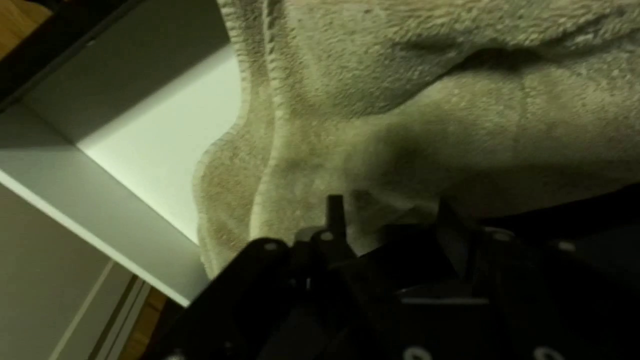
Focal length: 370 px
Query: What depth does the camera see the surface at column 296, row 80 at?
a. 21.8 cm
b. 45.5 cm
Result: a
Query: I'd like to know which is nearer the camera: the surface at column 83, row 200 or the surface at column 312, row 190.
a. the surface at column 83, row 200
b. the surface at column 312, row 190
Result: b
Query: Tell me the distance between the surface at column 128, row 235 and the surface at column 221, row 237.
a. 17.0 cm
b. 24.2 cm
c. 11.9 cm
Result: a
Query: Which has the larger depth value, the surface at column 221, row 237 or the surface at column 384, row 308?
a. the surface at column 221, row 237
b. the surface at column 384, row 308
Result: a
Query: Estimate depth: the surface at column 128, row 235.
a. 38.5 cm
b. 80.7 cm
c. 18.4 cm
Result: a
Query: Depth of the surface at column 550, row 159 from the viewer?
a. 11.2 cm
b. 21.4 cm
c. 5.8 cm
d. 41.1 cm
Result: b
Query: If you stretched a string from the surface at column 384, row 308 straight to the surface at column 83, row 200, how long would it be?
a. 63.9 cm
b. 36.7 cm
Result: b
